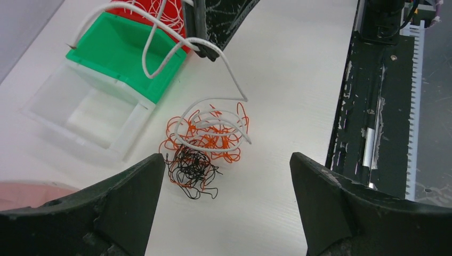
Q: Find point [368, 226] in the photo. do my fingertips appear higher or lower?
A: In the photo, the fingertips appear higher than point [368, 226].
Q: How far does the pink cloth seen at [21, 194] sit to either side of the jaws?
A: Seen from the wrist camera, the pink cloth is offset from the fingertips by 13.4 inches left.
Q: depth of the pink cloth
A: Measured from the camera, the pink cloth is 14.8 inches away.
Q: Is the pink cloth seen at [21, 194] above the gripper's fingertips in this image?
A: No.
